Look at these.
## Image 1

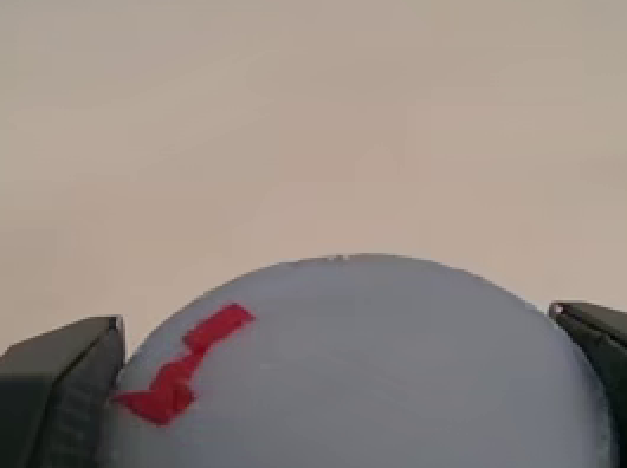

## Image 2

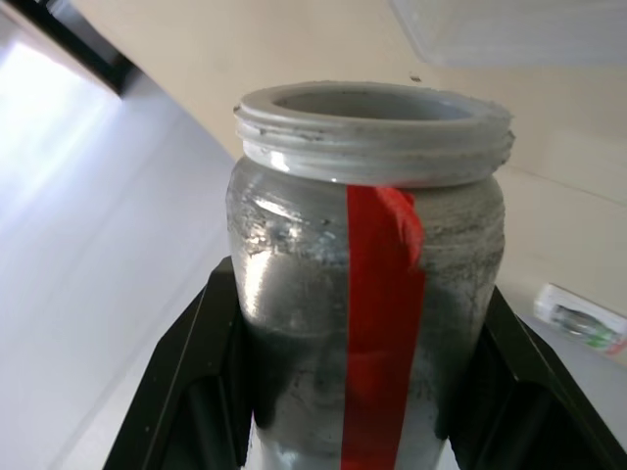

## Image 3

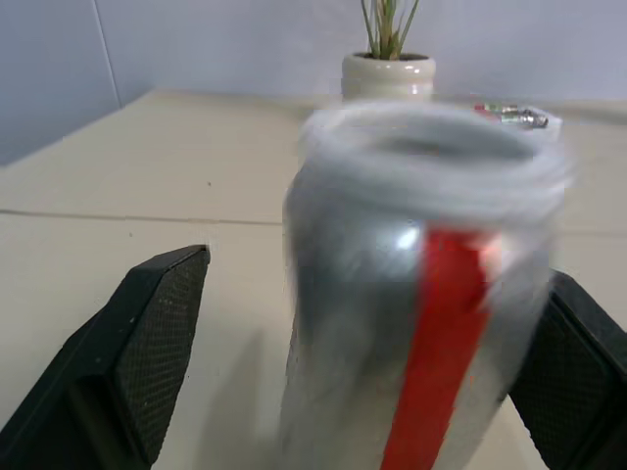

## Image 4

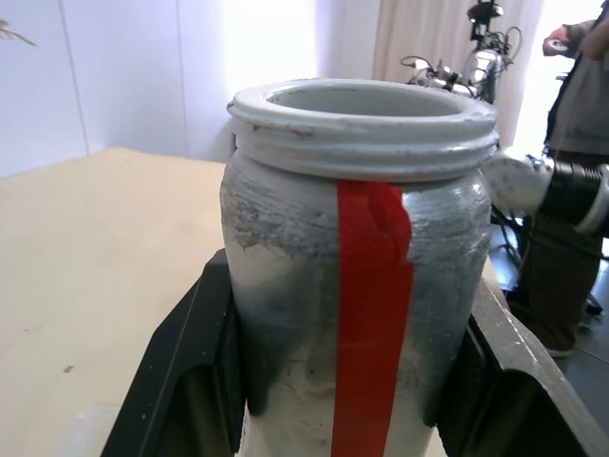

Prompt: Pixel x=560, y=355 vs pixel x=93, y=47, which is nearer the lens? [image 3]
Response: pixel x=560, y=355

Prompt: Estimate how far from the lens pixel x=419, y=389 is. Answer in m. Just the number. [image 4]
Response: 0.064

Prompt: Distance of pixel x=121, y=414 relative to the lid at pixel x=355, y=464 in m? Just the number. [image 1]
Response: 0.023

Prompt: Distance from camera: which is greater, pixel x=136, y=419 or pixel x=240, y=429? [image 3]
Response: pixel x=240, y=429

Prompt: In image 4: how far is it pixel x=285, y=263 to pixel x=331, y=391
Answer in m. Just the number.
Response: 0.024

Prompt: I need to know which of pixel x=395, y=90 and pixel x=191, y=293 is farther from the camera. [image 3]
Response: pixel x=395, y=90

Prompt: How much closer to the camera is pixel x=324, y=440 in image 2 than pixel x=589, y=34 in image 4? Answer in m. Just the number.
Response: 0.891

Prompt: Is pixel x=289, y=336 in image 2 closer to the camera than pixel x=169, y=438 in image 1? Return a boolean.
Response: True

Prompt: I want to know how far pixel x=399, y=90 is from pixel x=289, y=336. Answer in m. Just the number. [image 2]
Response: 0.048

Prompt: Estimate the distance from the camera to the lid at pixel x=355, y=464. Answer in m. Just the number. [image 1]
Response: 0.077

